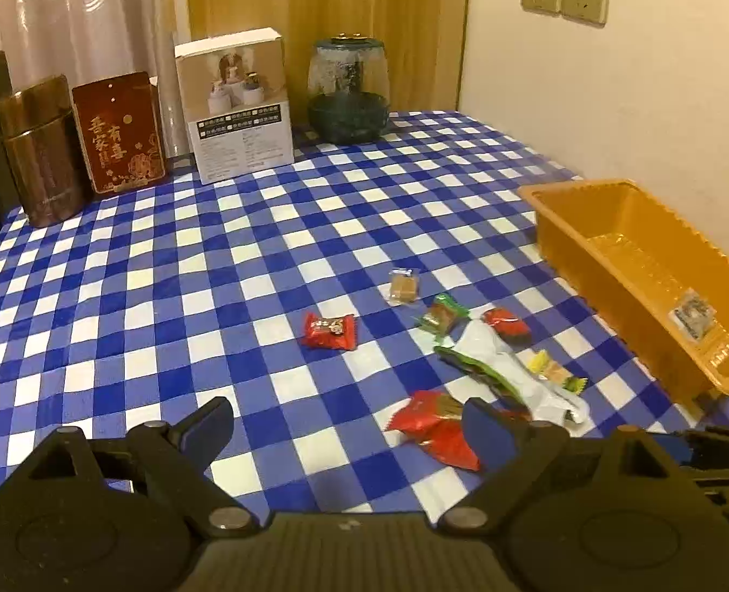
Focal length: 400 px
### How far is the surface at (537, 325) from me, looking through this camera?
roughly 32.0 centimetres

### Please report the distance between the lens and the surface at (276, 246).
roughly 39.7 centimetres

### Between the surface at (135, 401) and the surface at (646, 120), what's closest to the camera?
the surface at (135, 401)

### Could you estimate how far the surface at (126, 311) is from the camera?
roughly 31.6 centimetres

